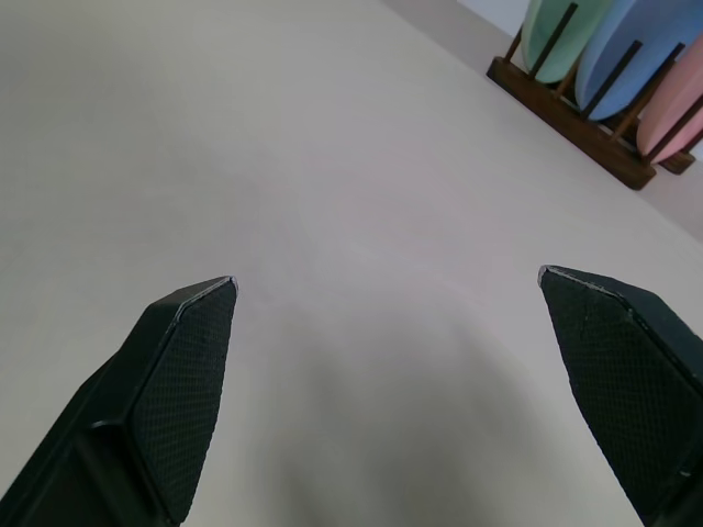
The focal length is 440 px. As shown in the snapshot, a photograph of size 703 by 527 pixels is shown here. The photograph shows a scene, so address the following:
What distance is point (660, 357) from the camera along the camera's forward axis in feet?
0.21

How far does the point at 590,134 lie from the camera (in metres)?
0.42

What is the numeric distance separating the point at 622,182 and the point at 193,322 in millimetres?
449

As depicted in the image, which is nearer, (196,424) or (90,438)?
(90,438)

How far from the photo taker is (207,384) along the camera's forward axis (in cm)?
8.4

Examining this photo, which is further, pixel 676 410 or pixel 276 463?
pixel 276 463

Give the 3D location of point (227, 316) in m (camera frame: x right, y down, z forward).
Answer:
(-0.027, 0.012, 0.098)

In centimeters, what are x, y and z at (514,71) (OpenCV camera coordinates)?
(18.8, -21.3, 47.8)

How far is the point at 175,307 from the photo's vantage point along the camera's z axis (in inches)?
2.97

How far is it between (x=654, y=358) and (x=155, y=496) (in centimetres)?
7.8

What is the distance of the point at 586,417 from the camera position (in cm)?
8.5

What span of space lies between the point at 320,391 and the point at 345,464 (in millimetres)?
29

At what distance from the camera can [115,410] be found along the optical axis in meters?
0.06

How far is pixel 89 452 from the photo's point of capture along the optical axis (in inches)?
2.19

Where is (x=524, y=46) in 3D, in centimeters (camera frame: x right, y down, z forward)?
(19.0, -23.1, 45.7)

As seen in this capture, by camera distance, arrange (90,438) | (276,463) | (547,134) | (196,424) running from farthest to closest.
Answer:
1. (547,134)
2. (276,463)
3. (196,424)
4. (90,438)

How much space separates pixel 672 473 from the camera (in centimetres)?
6.2

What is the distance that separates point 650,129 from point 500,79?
0.17 m

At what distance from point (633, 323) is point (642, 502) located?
28 mm

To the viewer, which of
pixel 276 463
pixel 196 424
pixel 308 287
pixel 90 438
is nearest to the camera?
pixel 90 438

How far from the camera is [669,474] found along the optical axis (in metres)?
0.06

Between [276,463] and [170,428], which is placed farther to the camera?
[276,463]
